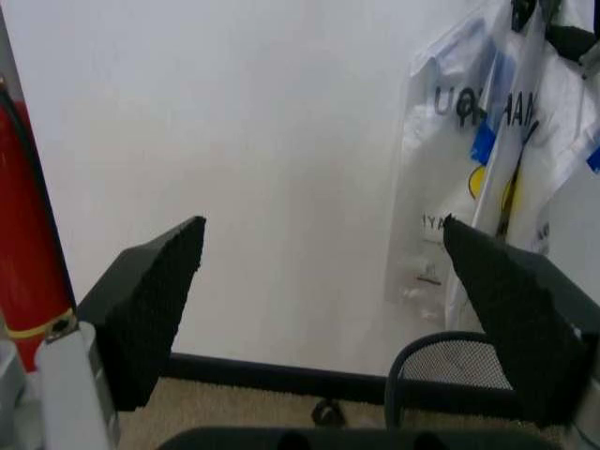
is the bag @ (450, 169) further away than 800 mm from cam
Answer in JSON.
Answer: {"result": false}
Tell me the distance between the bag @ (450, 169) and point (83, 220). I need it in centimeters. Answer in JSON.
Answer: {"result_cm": 65}
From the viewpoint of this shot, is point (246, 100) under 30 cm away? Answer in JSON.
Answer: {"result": false}
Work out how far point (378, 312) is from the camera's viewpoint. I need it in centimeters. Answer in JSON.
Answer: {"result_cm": 56}
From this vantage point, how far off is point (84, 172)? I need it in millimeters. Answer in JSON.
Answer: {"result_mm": 541}
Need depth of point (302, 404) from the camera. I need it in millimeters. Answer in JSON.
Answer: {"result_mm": 611}
